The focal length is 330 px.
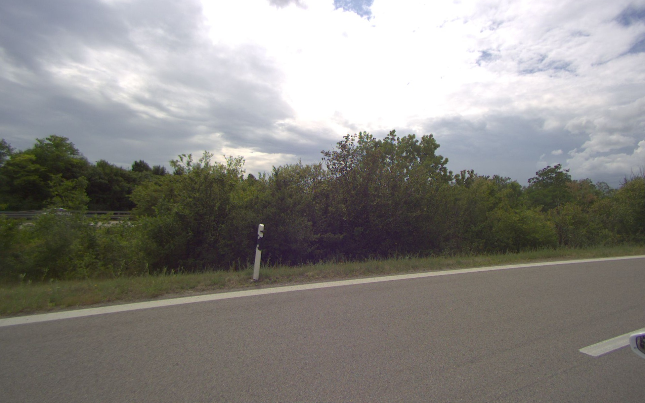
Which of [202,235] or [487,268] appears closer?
[487,268]

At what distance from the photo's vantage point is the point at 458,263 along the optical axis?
27.3 feet

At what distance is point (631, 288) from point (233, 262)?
10.6 m

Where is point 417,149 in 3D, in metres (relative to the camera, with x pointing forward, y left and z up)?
(23.11, -6.43, 3.65)

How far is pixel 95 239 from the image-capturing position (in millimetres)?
11882

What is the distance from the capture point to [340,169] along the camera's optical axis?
1394cm

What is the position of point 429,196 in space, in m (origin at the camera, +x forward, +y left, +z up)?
(15.26, -4.82, 0.32)

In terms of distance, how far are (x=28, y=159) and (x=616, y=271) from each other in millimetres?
64209

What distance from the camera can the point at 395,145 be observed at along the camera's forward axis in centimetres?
2456

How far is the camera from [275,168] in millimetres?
16994

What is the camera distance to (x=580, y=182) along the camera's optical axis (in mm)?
57636

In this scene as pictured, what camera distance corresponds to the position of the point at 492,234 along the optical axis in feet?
55.0

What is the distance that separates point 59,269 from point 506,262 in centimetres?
1333

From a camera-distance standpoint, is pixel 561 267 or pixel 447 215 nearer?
pixel 561 267

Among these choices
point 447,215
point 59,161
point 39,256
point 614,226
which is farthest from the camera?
point 59,161

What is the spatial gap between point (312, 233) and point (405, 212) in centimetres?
446

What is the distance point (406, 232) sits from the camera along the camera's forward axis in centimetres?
1453

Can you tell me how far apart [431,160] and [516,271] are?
1519 cm

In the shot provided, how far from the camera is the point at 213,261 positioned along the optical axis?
11767 millimetres

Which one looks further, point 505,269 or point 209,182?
point 209,182

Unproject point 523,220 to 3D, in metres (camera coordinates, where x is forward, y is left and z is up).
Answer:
(17.47, -10.50, -0.86)

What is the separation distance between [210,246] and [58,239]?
4.52 metres

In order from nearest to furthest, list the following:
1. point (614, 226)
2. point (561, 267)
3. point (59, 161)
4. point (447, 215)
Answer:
point (561, 267) < point (447, 215) < point (614, 226) < point (59, 161)
